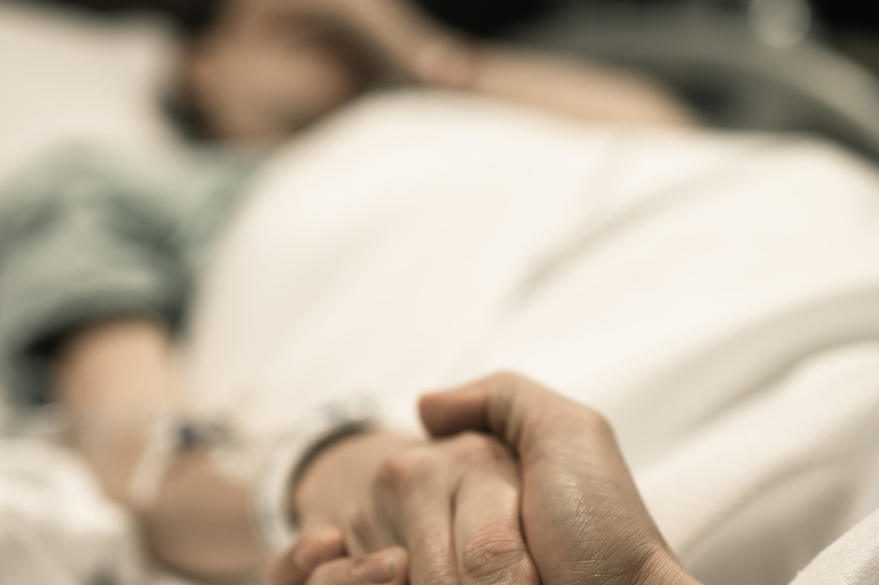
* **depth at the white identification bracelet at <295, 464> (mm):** 307
